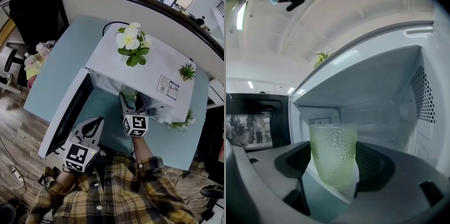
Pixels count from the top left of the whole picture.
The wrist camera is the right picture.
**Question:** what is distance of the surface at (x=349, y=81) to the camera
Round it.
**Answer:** About 0.09 meters

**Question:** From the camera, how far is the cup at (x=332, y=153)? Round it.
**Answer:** About 0.07 meters

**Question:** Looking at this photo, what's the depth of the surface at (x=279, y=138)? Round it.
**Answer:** About 0.16 meters

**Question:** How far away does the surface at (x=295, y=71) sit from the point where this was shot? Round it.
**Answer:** About 2.06 meters

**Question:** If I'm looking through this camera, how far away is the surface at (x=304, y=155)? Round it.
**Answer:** About 0.07 meters

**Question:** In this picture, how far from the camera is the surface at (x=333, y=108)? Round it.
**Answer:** About 0.36 meters

